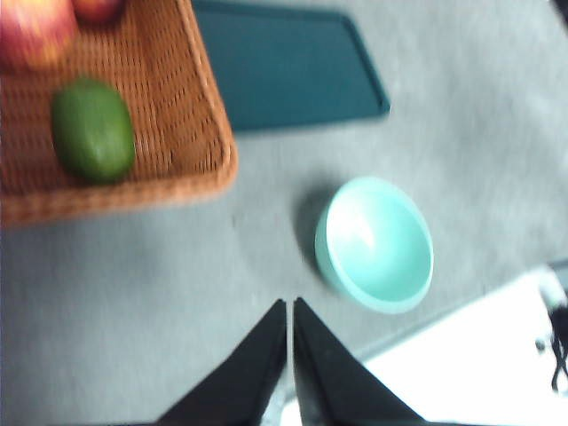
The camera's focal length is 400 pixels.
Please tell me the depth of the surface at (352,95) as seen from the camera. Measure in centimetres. Around 49.0 centimetres.
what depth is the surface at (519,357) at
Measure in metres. Looks like 0.480 metres.
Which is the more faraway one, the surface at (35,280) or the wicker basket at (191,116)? That's the wicker basket at (191,116).
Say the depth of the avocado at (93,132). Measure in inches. It's 10.4 inches away.
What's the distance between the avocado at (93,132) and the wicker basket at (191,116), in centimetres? About 8.5 centimetres apart.
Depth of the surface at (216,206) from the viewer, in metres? Somewhere near 0.356 metres.
